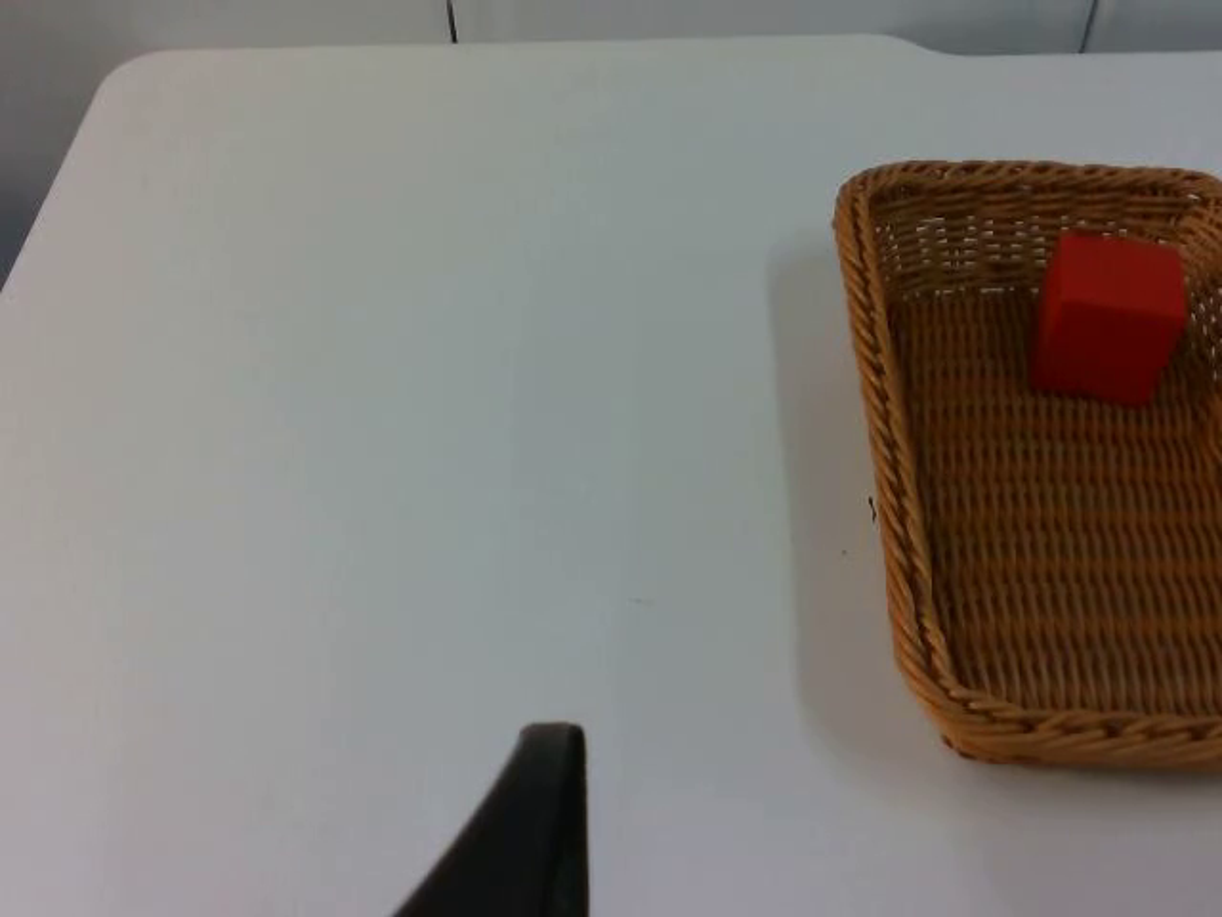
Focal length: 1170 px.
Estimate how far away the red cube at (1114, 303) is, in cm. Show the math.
Physical size ≈ 6.6 cm
Edges: (1099, 395), (1125, 239)
Size in pixels = √((1125 − 1099)² + (395 − 239)²) = 158 px
Distance = focal length × physical size / size in pixels = 1170 × 6.6 / 158 = 48.9 cm
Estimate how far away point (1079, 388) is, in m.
0.505
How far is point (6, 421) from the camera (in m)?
0.534
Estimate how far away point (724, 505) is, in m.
0.497
